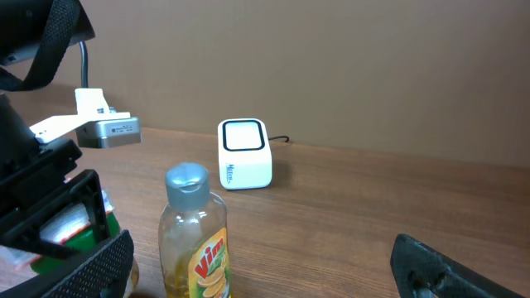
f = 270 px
Tell me the along-axis distance from the gripper's tips to the bottle at <192, 228>. In millimetres, please.
Answer: 84 millimeters.
Is the bottle at <192, 228> right of the gripper or left of it?
Answer: Left.
